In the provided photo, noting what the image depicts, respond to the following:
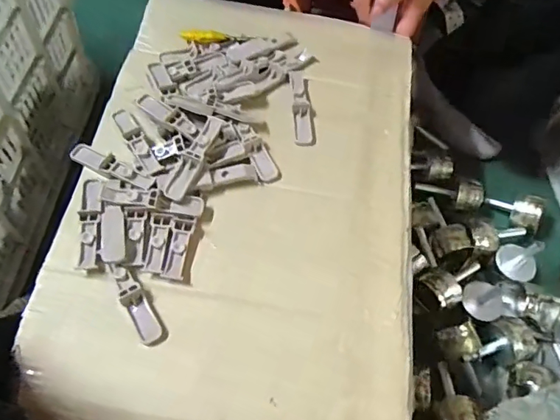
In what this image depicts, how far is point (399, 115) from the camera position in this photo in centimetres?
55.7

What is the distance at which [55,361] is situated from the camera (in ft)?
1.305

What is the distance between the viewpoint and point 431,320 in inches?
27.56

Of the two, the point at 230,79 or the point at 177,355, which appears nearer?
the point at 177,355

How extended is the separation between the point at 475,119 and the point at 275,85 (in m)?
0.487

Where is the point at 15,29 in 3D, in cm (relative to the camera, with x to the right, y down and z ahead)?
(-34.3, -23.4, 59.8)

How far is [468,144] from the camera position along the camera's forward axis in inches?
34.68

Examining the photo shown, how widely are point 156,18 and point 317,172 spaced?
285 millimetres

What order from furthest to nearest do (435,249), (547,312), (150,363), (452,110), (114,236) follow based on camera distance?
(452,110) > (435,249) > (547,312) > (114,236) > (150,363)

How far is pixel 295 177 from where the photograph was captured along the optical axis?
0.509m

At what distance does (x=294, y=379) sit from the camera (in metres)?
0.410

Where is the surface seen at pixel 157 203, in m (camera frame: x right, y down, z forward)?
(-0.119, -0.007, 0.455)

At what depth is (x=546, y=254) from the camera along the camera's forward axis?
0.823 m

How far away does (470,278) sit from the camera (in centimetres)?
75.1

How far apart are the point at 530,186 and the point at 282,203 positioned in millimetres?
585

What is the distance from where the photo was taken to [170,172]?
47.7 cm

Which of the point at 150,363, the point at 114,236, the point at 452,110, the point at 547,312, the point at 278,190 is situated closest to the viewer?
the point at 150,363

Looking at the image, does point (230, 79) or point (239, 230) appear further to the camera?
point (230, 79)

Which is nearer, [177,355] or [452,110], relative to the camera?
[177,355]

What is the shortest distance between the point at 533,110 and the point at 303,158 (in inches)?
20.90

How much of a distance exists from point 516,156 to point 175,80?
64.0 cm

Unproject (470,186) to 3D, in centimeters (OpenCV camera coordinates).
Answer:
(31.0, -3.9, 78.8)

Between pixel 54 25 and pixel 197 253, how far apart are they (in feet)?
1.546
